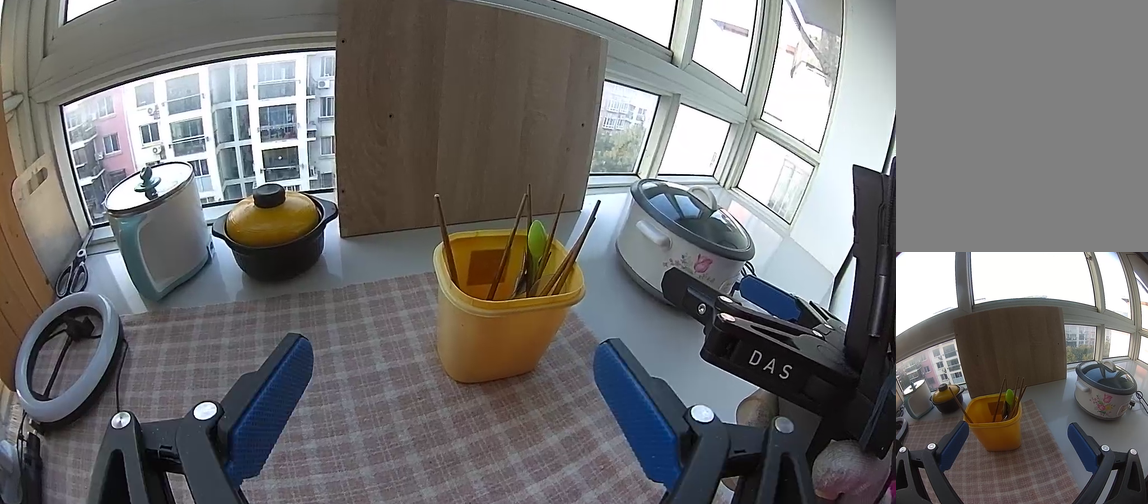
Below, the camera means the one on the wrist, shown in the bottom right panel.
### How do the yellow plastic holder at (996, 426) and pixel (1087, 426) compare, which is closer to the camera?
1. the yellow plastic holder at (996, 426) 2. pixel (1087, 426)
1.

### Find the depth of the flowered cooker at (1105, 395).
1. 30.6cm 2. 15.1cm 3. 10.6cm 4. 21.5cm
1.

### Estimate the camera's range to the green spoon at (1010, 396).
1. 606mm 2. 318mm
2.

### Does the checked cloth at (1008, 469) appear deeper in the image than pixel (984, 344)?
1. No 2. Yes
1.

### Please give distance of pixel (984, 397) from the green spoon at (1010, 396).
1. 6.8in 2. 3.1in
2.

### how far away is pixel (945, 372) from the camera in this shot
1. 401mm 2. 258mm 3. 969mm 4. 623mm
4.

